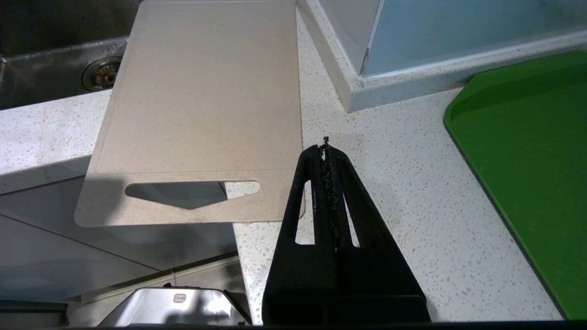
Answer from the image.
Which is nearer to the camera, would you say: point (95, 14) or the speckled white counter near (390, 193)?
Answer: the speckled white counter near (390, 193)
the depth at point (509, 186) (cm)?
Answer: approx. 33.6 cm
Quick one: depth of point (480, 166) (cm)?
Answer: approx. 34.9 cm
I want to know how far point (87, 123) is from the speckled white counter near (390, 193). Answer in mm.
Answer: approx. 379 mm
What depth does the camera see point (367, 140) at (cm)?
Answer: approx. 36.5 cm
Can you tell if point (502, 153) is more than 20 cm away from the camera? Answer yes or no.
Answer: yes
